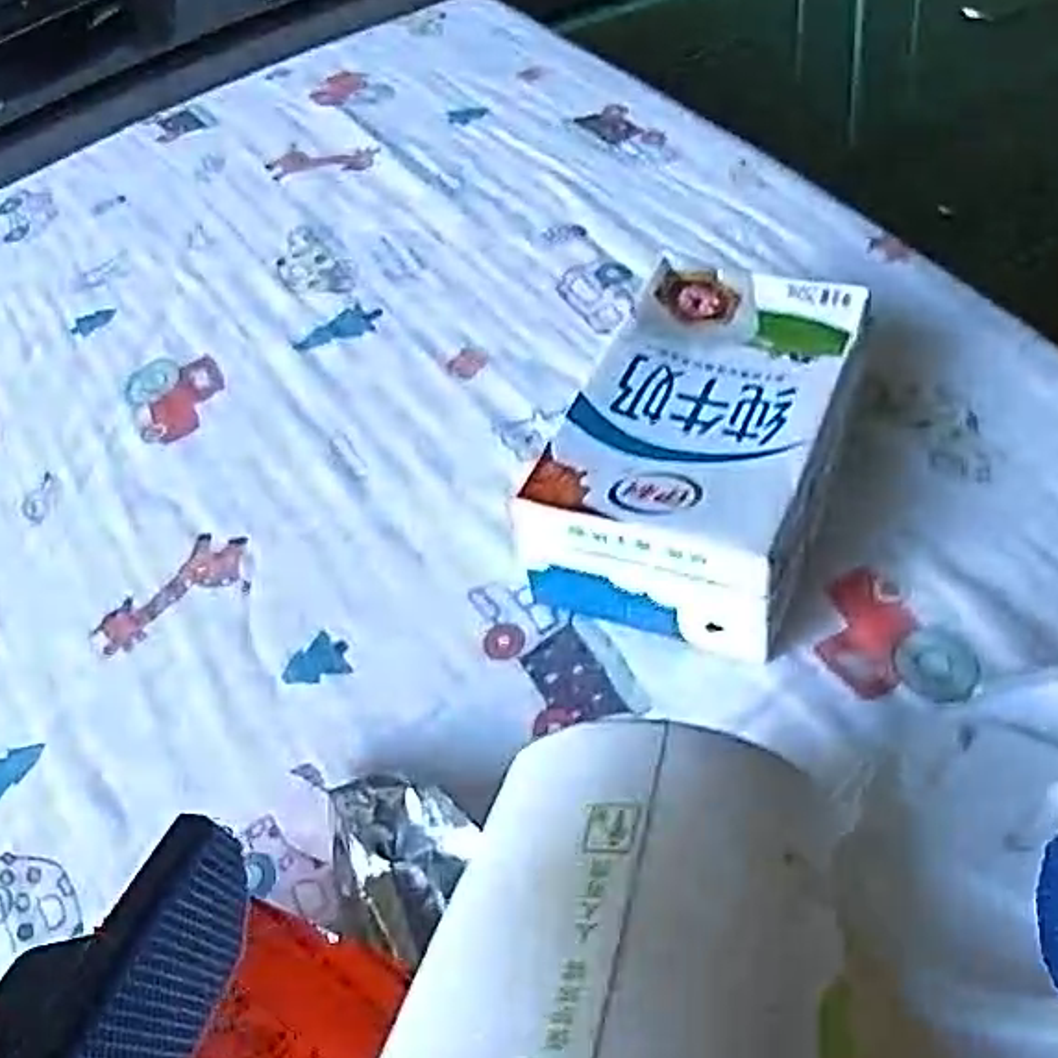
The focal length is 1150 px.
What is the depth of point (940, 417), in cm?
33.5
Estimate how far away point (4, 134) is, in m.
0.543
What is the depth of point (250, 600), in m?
0.302
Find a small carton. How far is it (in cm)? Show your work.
Pixel: (670, 504)
Opposite edges: (565, 412), (825, 480)
Apparent size = √((825 - 565)² + (480 - 412)²) = 269 px
Real size ≈ 6.7 cm
Distance = focal length · real size / apparent size = 1150 · 6.7 / 269 = 28.6 cm
